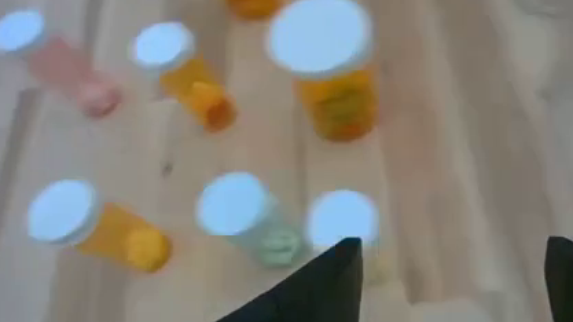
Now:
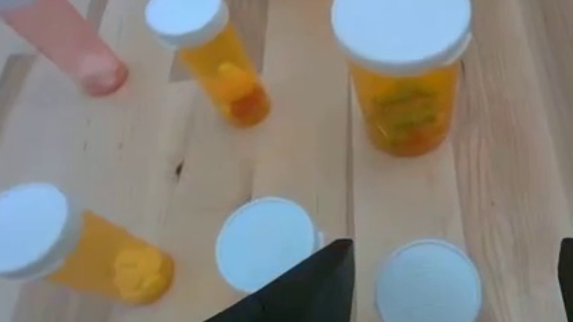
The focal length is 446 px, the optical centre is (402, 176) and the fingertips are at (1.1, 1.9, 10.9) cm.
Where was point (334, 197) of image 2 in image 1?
[290, 178]
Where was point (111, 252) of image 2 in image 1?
[125, 230]
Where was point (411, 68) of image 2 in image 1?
[336, 73]
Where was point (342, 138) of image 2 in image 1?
[292, 132]
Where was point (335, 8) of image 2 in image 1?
[273, 36]
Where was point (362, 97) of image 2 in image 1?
[304, 99]
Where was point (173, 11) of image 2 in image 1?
[153, 46]
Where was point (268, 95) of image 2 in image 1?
[235, 102]
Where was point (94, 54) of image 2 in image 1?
[91, 85]
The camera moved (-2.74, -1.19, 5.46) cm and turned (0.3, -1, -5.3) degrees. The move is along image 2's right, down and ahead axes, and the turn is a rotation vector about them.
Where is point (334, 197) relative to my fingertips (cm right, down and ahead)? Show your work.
Match in image 1: (290, 178)
Lens distortion: small
Without the rotation = (290, 178) rotated by (-0.3, 1, 5.3) degrees = (298, 170)
Shift in x = 298 - 334 = -36 px
Pixels from centre = 298 - 402 = -104 px
Depth = (focal length × move right - pixels from centre × move ahead) / shift = (446 × (-2.74) - (-104) × 5.46) / (-36) = (-1222.04 - (-567.84)) / (-36) = -654.2 / (-36) = 18.2 cm
Right of the camera = (x - centre x) × depth / focal length = (334 - 402) × 18.2 / 446 = -2.8 cm
Down from the camera = (y - centre y) × depth / focal length = (197 - 176) × 18.2 / 446 = 0.9 cm
Offset = (right, down, depth) - fingertips = (-2.8, 0.9, 18.2) - (1.1, 1.9, 10.9) = (-3.9, -1.0, 7.3) cm
Between the fingers? no
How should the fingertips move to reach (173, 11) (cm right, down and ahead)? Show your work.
Match in image 1: (153, 46)
Lens distortion: small, but there's too little parallax to triangulate reliably
Estimated depth ≈ 15.3 cm
Right of the camera = (x - centre x) × depth / focal length = (173 - 402) × 15.3 / 446 = -7.9 cm
Down from the camera = (y - centre y) × depth / focal length = (11 - 176) × 15.3 / 446 = -5.7 cm
Offset = (right, down, depth) - fingertips = (-7.9, -5.7, 15.3) - (1.1, 1.9, 10.9) = (-9.0, -7.6, 4.4) cm
Between the fingers? no
